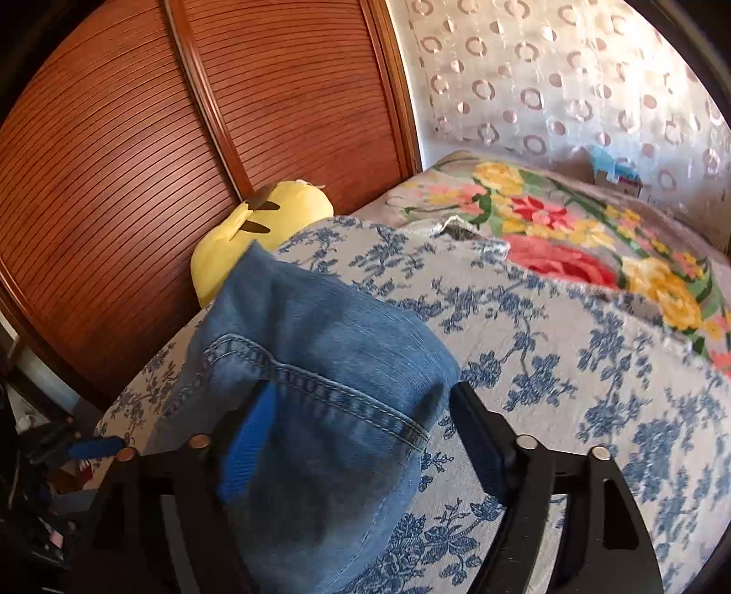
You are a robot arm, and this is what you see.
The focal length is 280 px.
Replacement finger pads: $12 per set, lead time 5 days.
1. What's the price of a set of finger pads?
A set of finger pads costs $12.
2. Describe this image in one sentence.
A gripper is positioned around a bunched-up piece of blue denim on a floral-covered bed, with a yellow plush-looking item and reddish-brown wood panels behind it.
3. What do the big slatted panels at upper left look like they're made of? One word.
Wood
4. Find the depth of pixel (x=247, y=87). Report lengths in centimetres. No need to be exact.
About 50 cm.
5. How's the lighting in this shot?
Bright enough, looks like daylight
